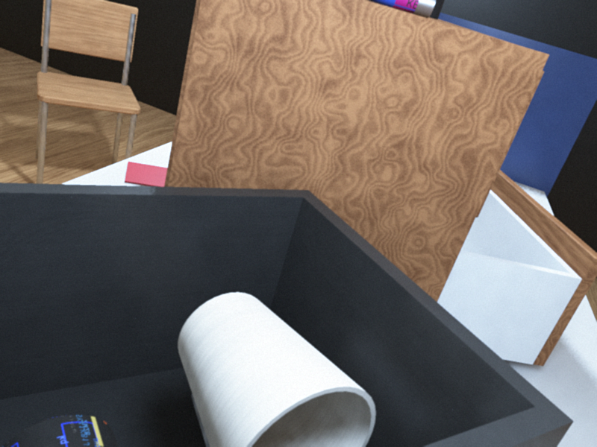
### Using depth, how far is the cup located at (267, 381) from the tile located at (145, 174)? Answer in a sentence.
The vector from the cup located at (267, 381) to the tile located at (145, 174) has a length of 60.6 cm.

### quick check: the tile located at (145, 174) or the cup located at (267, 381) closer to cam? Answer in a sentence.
Checking the tile located at (145, 174) against the cup located at (267, 381), the one with less depth is the cup.

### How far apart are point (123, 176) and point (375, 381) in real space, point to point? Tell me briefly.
Straight-line distance, point (123, 176) to point (375, 381): 55.0 cm.

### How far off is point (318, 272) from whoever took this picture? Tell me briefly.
Point (318, 272) sits 41.9 cm from the camera.

